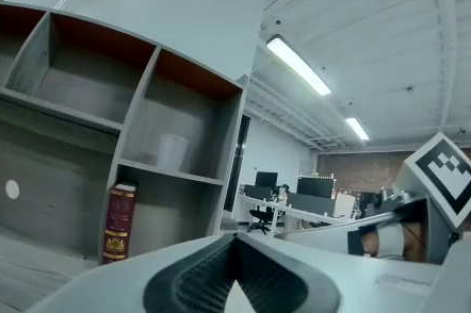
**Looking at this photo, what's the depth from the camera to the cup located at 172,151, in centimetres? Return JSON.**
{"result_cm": 34.7}

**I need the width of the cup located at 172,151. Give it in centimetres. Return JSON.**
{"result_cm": 6.0}

